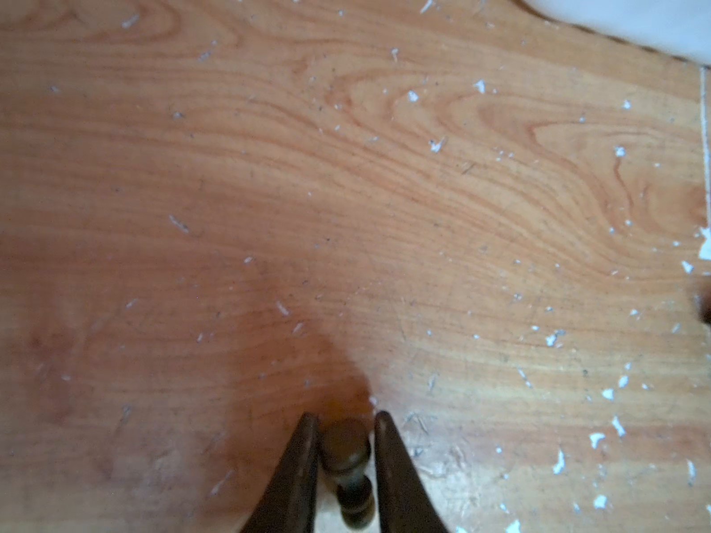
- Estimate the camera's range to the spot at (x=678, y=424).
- approx. 13.0 cm
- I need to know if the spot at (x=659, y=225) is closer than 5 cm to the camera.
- no
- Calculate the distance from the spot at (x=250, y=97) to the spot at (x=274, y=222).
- approx. 3.7 cm
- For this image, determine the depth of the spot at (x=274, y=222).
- approx. 9.3 cm
